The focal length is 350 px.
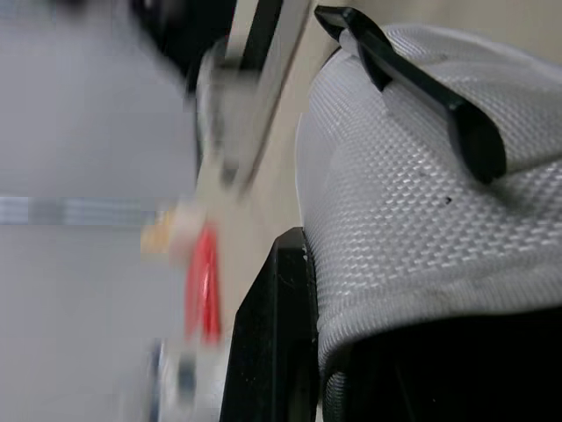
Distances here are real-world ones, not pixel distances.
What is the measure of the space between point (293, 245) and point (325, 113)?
0.151ft

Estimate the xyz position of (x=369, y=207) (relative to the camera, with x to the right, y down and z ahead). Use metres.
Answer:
(0.016, -0.001, 0.064)

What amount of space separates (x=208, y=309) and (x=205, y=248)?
0.384 feet

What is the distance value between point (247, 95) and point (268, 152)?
6.8cm

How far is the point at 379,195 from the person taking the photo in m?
0.06

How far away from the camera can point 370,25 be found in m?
0.08

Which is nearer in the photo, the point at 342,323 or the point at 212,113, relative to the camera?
the point at 342,323

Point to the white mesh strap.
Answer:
[421,203]

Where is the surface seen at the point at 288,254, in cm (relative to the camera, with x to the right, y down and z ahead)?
(0.2, 0.8, 6.8)

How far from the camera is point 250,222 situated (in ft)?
1.44

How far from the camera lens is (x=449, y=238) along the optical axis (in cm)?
5.6

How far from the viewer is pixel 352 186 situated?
70 millimetres

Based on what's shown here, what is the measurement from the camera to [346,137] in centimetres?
8.2

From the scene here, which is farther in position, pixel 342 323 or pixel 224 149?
pixel 224 149

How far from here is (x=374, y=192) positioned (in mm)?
65

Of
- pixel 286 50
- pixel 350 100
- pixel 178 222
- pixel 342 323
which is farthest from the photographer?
pixel 178 222

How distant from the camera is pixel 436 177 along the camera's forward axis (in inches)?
2.36

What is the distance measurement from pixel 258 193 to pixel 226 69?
144 mm
